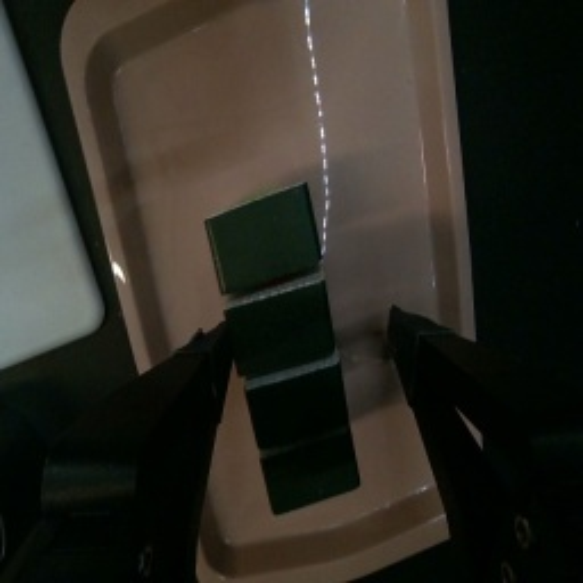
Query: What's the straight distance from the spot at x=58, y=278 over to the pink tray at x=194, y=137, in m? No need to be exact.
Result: 0.08 meters
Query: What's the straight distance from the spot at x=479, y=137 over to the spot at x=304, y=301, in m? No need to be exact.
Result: 0.11 meters
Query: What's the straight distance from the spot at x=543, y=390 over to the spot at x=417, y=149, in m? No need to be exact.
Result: 0.10 meters
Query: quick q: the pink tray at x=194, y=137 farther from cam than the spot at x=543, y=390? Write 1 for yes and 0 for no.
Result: 1
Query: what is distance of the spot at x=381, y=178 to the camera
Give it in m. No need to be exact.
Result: 0.16 meters
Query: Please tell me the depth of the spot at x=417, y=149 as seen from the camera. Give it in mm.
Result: 161 millimeters
